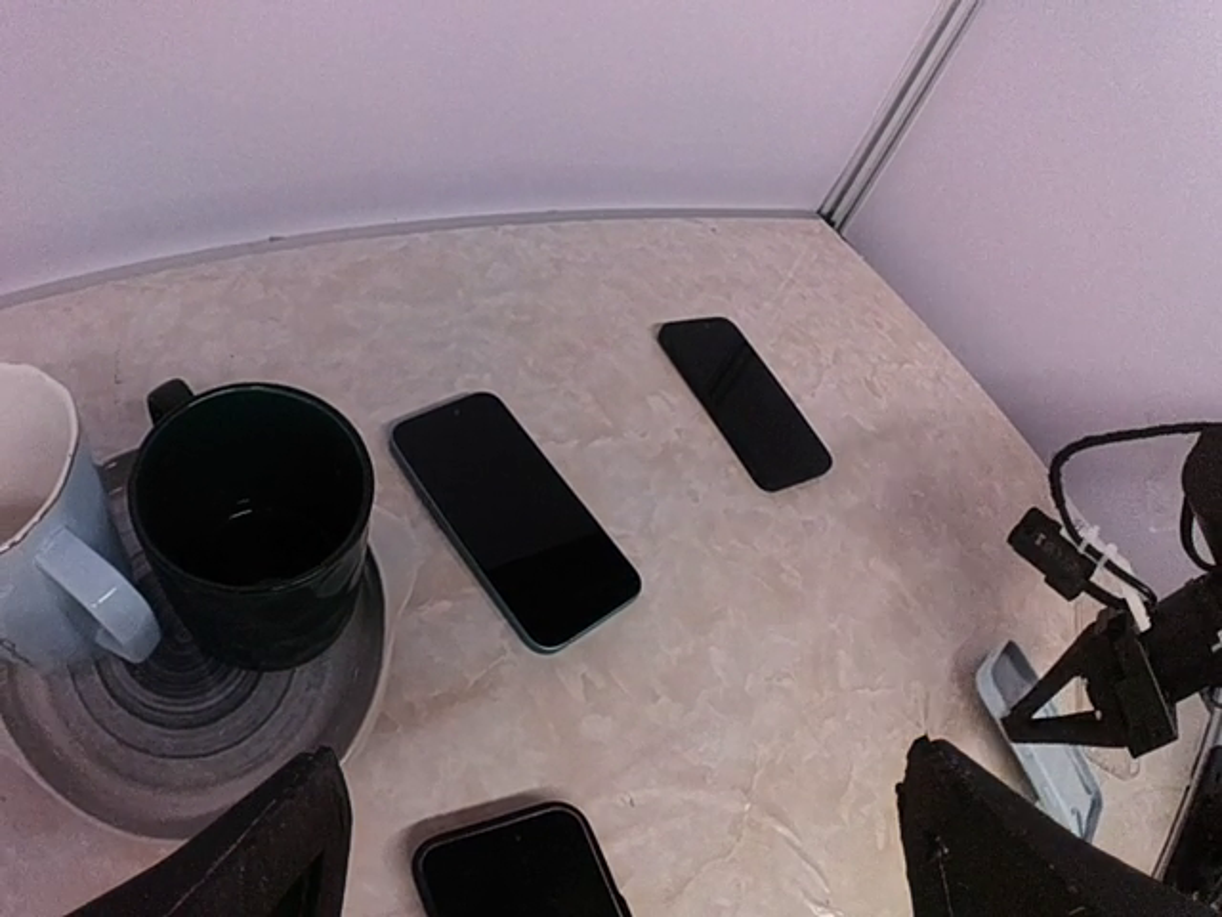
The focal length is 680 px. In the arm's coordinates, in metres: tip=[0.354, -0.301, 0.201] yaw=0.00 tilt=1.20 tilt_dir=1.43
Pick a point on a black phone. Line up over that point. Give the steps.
Black phone: at (531, 860)
Where the gripper would land: (467, 882)
Error right in the picture ~ 0.026 m
Error up in the picture ~ 0.011 m
Picture right, in the arm's axes = (cos(yaw), sin(yaw)) = (cos(0.00), sin(0.00)) = (1.000, 0.000)
Picture up, in the arm's axes = (-sin(yaw), cos(yaw)) = (0.000, 1.000)
Move = error right * picture right + error up * picture up = 0.026 * (1.000, 0.000) + 0.011 * (0.000, 1.000) = (0.026, 0.011) m
Target = tip + move = (0.354, -0.301) + (0.026, 0.011) = (0.380, -0.290) m
Distance to move = sqrt(0.026**2 + 0.011**2) = 0.028 m
Already lined up (within 0.02 m)? 0.028 >= 0.02, so no
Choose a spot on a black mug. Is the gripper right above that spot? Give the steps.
Black mug: at (252, 476)
Where the gripper would land: (467, 882)
Error right in the picture ~ -0.111 m
Error up in the picture ~ 0.139 m
Picture right, in the arm's axes = (cos(yaw), sin(yaw)) = (cos(0.00), sin(0.00)) = (1.000, 0.000)
Picture up, in the arm's axes = (-sin(yaw), cos(yaw)) = (0.000, 1.000)
Move = error right * picture right + error up * picture up = -0.111 * (1.000, 0.000) + 0.139 * (0.000, 1.000) = (-0.111, 0.139) m
Target = tip + move = (0.354, -0.301) + (-0.111, 0.139) = (0.243, -0.162) m
Distance to move = sqrt((-0.111)**2 + 0.139**2) = 0.178 m
Lined up (within 0.02 m)? 0.178 >= 0.02, so no
